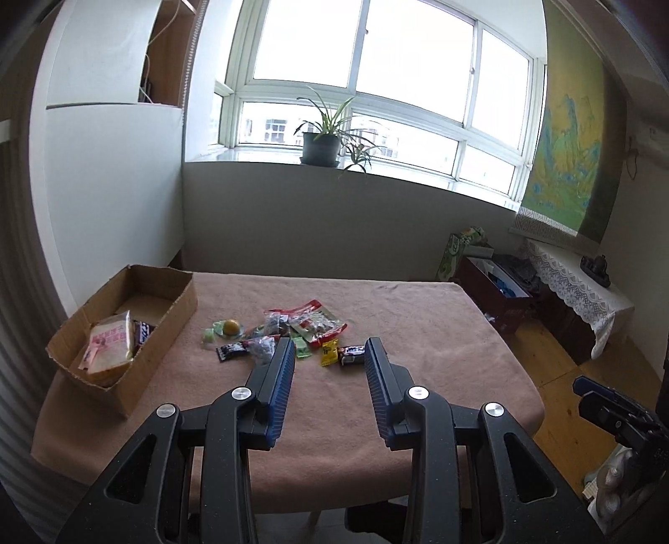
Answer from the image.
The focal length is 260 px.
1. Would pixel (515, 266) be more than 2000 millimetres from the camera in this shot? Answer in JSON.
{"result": false}
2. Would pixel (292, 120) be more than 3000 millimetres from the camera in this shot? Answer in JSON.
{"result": false}
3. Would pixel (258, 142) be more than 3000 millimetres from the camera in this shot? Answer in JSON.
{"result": false}
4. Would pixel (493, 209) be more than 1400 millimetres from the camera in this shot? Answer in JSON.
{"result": false}
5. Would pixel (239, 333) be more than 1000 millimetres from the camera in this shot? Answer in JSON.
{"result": false}
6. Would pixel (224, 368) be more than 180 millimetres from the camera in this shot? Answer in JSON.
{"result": true}
